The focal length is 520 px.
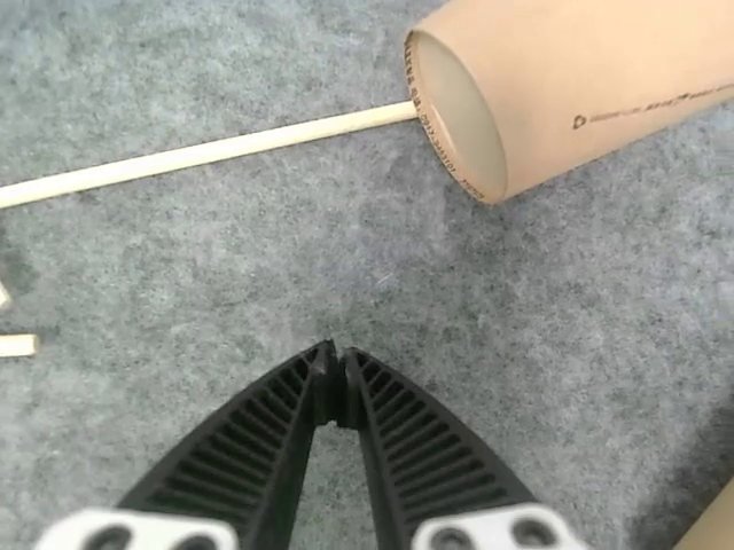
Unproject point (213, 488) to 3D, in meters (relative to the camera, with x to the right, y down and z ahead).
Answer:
(-0.026, 0.034, 0.082)

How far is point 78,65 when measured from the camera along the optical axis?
158 millimetres

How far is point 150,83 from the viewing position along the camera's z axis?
0.528ft

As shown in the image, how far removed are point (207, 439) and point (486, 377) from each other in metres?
0.091

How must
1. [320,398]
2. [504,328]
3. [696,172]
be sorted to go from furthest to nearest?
[696,172], [504,328], [320,398]

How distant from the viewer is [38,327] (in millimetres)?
142

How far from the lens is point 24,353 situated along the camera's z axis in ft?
0.442

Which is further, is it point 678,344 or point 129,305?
point 678,344

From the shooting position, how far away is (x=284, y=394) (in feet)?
0.365

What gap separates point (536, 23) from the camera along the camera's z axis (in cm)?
11.6

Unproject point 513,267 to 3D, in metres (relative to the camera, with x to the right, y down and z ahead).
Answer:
(0.043, -0.003, 0.166)

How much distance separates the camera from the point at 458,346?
158 millimetres

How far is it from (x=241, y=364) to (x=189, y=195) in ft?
0.175

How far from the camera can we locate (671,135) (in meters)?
0.186

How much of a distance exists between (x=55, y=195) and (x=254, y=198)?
2.17 inches

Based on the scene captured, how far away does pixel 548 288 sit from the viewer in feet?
0.545

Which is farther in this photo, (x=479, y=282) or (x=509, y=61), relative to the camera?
(x=479, y=282)

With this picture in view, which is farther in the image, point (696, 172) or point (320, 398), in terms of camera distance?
point (696, 172)

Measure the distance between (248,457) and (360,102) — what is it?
120mm

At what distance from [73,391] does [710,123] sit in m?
0.227

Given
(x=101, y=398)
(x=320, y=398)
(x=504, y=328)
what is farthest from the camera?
(x=504, y=328)

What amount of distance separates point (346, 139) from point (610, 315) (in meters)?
0.103

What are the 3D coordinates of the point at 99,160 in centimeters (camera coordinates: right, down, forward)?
(-8.3, -3.4, 15.4)
